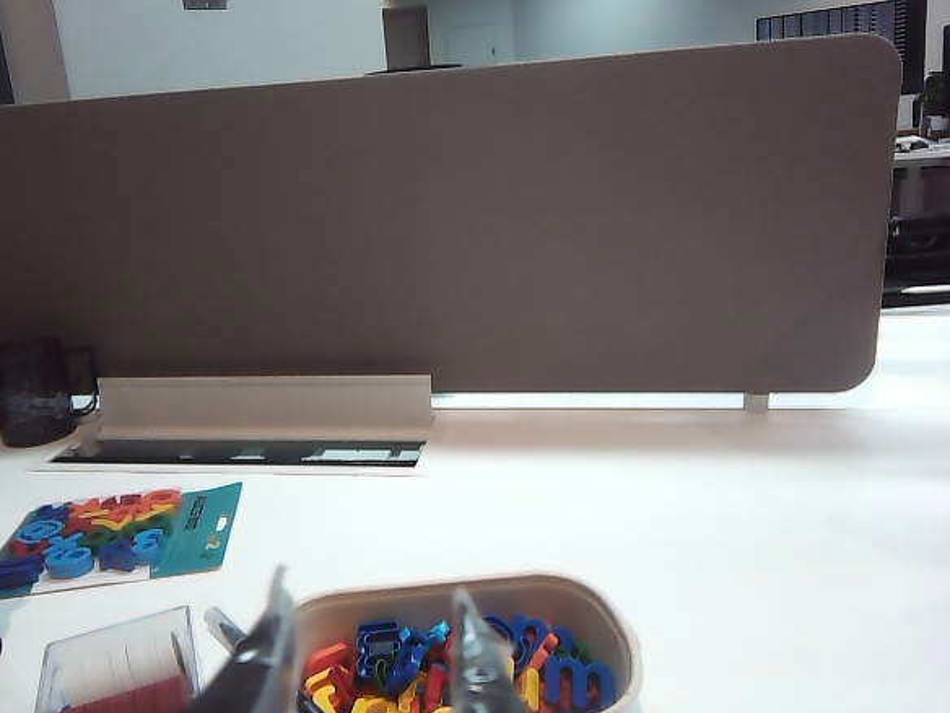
Would nudging the camera rightward bring the pen located at <220, 627> closer to the middle of the view?
Answer:
no
I want a half-size crop that excludes the pen located at <220, 627>. Which half do I discard, right or left?
Answer:
left
